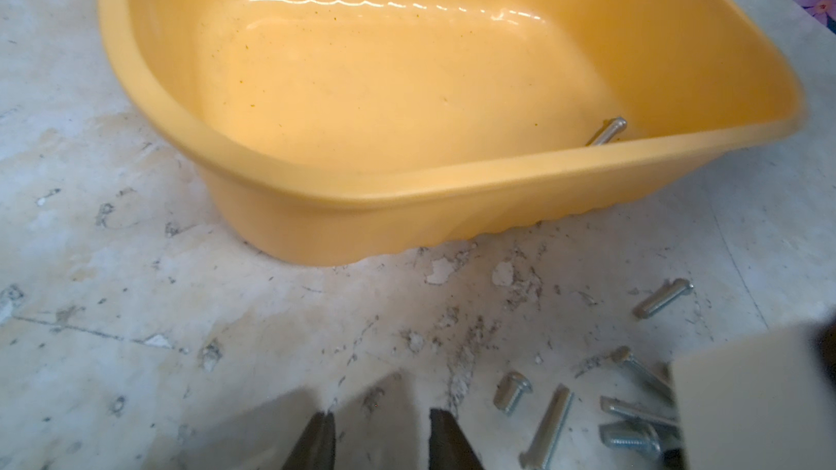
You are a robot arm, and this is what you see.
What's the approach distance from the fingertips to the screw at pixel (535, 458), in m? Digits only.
0.009
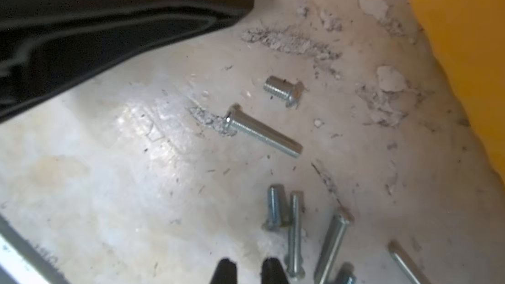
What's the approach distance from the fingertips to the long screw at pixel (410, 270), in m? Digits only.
0.024
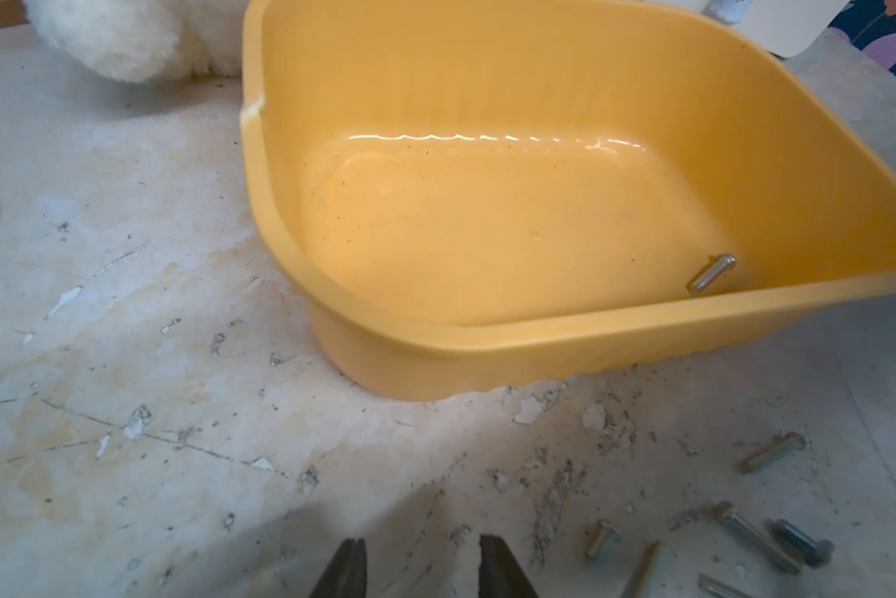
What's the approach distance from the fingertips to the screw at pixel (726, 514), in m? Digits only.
0.036
